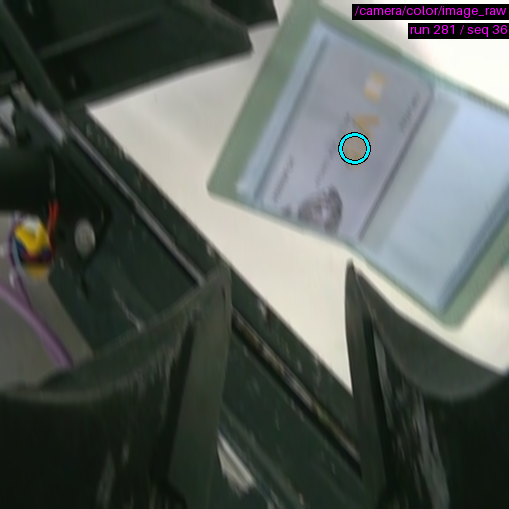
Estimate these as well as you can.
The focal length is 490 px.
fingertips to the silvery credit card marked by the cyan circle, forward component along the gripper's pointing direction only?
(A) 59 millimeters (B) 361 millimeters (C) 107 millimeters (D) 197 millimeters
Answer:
C
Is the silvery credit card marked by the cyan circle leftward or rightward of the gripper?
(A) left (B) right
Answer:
B
